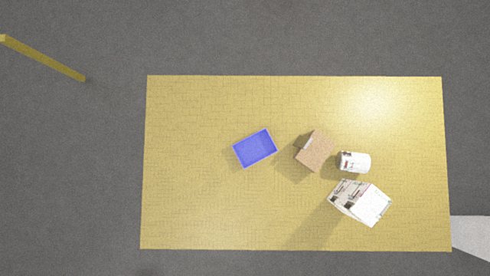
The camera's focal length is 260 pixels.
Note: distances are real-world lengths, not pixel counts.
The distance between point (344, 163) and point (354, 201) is 19 centimeters.
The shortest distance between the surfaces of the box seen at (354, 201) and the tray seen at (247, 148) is 26 centimeters.
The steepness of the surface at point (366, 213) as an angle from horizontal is 0 deg.
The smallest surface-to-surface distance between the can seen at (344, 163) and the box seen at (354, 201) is 3 centimeters.
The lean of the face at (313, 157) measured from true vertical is 90 deg.
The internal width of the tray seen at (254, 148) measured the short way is 9 centimeters.
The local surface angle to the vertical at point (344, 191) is 0 deg.
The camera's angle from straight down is 5 deg.
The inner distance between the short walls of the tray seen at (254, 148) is 14 centimeters.
